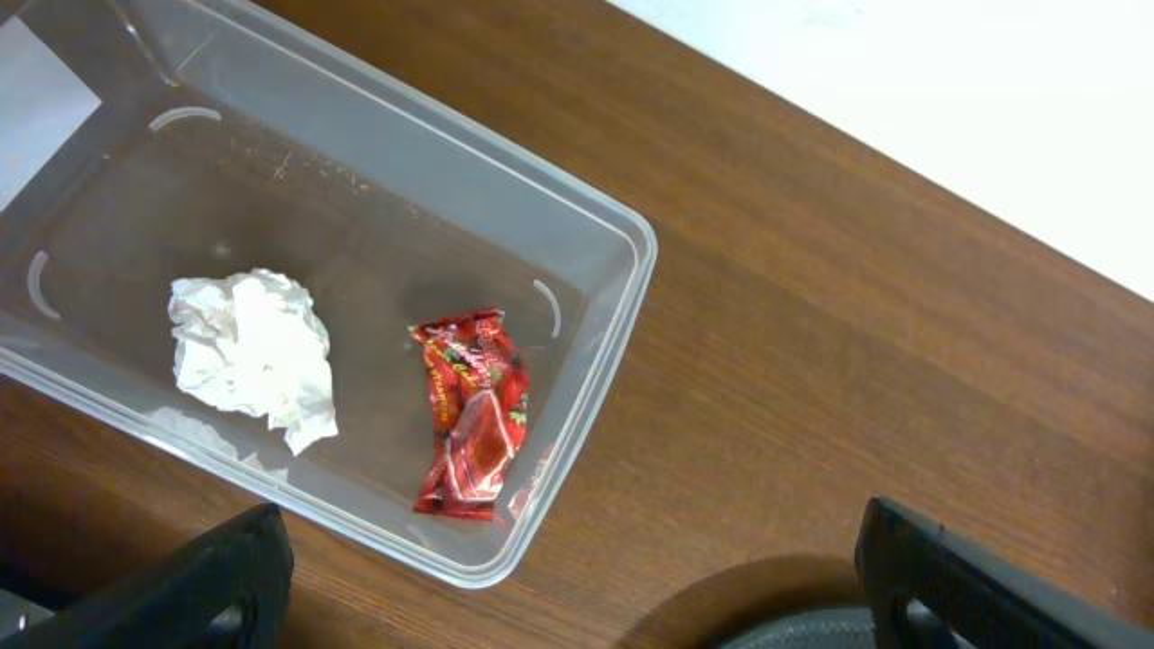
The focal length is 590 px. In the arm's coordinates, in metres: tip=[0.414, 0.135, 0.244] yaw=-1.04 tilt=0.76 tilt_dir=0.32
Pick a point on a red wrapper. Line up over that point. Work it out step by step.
Red wrapper: pixel (478, 375)
Going straight down, the gripper lands at: (493, 505)
Gap right in the picture ≈ -0.011 m
Gap up in the picture ≈ 0.068 m
Picture right, in the arm's axes = (cos(yaw), sin(yaw)) = (cos(-1.04), sin(-1.04)) = (0.506, -0.862)
Picture up, in the arm's axes = (-sin(yaw), cos(yaw)) = (0.862, 0.506)
Move = gap right × picture right + gap up × picture up = -0.011 × (0.506, -0.862) + 0.068 × (0.862, 0.506) = (0.053, 0.044) m
Target = tip + move = (0.414, 0.135) + (0.053, 0.044) = (0.467, 0.179) m
Length of the move = √(0.053² + 0.044²) = 0.069 m
Lined up to begin with (within 0.02 m)? 0.069 ≥ 0.02, so no
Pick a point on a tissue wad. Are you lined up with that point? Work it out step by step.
Tissue wad: pixel (249, 334)
Going straight down, the gripper lands at: (493, 505)
Gap right in the picture ≈ -0.123 m
Gap up in the picture ≈ 0.079 m
Picture right, in the arm's axes = (cos(yaw), sin(yaw)) = (cos(-1.04), sin(-1.04)) = (0.506, -0.862)
Picture up, in the arm's axes = (-sin(yaw), cos(yaw)) = (0.862, 0.506)
Move = gap right × picture right + gap up × picture up = -0.123 × (0.506, -0.862) + 0.079 × (0.862, 0.506) = (0.006, 0.146) m
Target = tip + move = (0.414, 0.135) + (0.006, 0.146) = (0.420, 0.281) m
Length of the move = √(0.006² + 0.146²) = 0.146 m
Lined up (within 0.02 m)? 0.146 ≥ 0.02, so no
